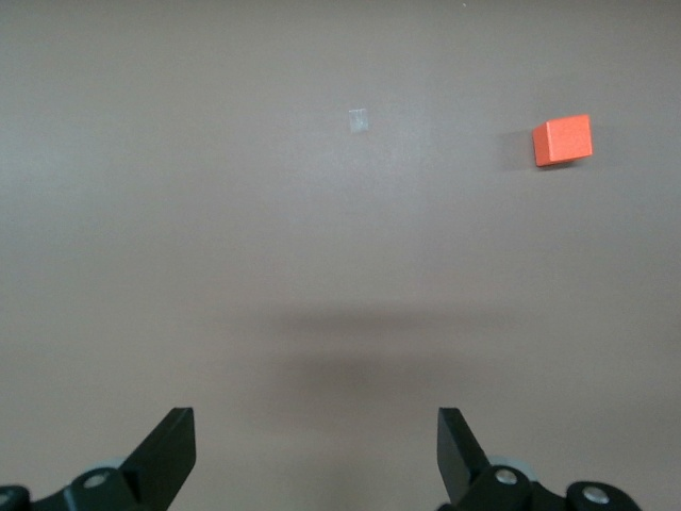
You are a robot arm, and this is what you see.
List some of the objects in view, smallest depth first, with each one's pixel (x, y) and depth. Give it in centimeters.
1. orange cube: [564, 139], 48.7 cm
2. clear tape piece: [358, 118], 55.1 cm

